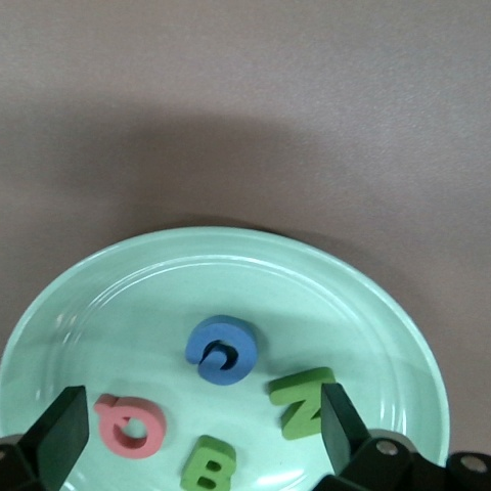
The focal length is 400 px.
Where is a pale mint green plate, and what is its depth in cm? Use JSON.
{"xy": [108, 327], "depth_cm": 18.4}
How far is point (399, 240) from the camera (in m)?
0.17
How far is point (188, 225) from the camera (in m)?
0.17
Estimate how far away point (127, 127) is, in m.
0.16
